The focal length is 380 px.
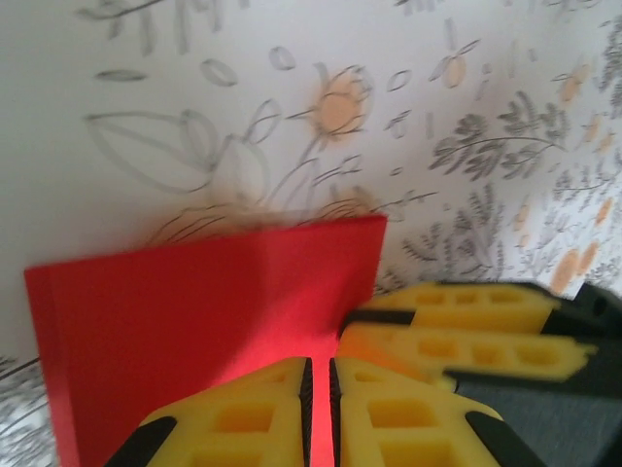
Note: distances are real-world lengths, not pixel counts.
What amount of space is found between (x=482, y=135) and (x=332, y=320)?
90 mm

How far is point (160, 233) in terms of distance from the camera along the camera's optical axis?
0.273 feet

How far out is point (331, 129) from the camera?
3.97 inches

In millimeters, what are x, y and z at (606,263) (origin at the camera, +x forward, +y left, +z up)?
(323, -252, -25)

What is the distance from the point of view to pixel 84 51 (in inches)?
2.52

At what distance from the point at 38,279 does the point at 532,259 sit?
0.232 m

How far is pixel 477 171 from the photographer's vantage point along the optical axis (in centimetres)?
15.1

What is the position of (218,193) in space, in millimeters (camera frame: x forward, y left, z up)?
(88, 22, 10)

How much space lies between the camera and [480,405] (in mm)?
65

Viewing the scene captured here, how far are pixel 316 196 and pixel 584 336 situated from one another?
9.0 cm

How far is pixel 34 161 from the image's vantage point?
0.214 feet

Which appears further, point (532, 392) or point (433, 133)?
point (433, 133)

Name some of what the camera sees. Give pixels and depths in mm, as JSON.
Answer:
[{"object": "red paper", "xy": [194, 321], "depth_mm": 91}]

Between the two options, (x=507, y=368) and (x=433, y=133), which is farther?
(x=433, y=133)

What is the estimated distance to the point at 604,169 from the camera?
24.0 centimetres

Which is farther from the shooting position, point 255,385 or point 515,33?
point 515,33

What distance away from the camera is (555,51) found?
0.505ft

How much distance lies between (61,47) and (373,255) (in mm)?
98
